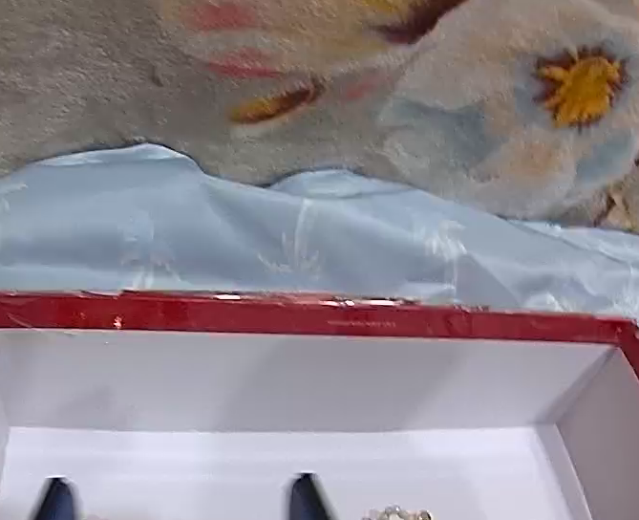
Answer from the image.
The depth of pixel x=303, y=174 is 38.1 cm.
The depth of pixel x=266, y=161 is 37.0 cm.
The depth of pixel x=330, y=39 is 30.8 cm.
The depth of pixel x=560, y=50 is 32.5 cm.
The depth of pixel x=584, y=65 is 33.3 cm.
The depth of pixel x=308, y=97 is 33.8 cm.
